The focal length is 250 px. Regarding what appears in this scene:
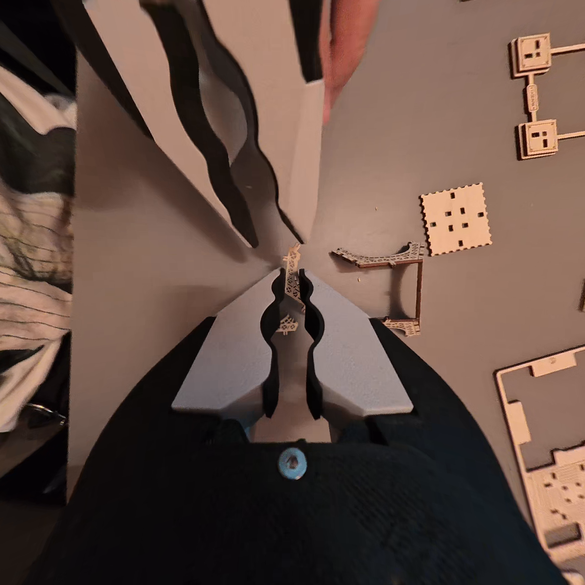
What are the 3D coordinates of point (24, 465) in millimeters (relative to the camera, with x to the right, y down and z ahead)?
(-332, 215, 304)

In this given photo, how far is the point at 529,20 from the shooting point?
0.581 ft

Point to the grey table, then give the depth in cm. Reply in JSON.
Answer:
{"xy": [411, 158], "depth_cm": 18.4}

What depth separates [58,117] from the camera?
22.1 cm

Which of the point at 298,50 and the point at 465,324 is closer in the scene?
the point at 298,50

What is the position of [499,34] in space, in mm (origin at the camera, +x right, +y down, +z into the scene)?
(150, -187, 178)

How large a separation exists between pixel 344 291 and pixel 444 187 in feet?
0.355

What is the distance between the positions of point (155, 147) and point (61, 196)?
0.086 metres

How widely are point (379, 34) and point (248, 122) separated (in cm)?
11.4

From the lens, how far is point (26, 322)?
0.587 ft

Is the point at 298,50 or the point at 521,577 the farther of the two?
the point at 298,50

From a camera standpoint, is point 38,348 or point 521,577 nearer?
point 521,577

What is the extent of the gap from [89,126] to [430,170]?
0.254 m

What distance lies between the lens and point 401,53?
0.178 metres

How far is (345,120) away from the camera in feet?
0.596

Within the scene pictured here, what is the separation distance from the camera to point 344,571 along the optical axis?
0.038 meters

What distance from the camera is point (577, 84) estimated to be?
0.591ft

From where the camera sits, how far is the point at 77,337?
190 mm
